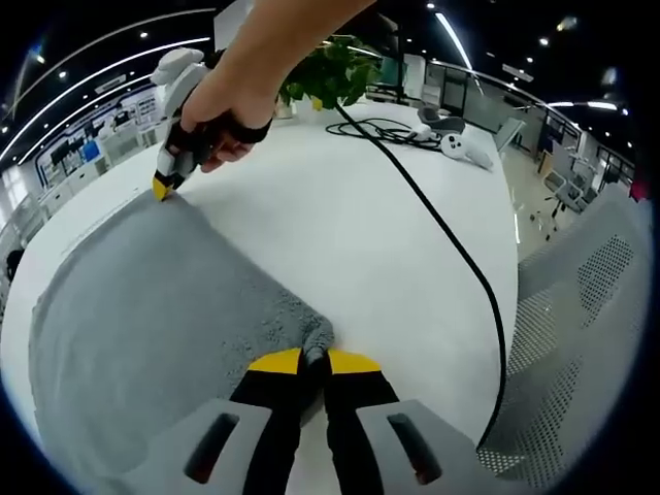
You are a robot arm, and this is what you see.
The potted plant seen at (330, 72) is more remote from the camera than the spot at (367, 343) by 11.9 in.
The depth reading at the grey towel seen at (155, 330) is 4.6 in.
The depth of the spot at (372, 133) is 19.2 in.
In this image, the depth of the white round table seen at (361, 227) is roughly 8.4 in.
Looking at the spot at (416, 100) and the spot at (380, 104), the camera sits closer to the spot at (380, 104).
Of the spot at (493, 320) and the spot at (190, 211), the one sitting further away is the spot at (190, 211).
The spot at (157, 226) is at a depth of 7.6 in.
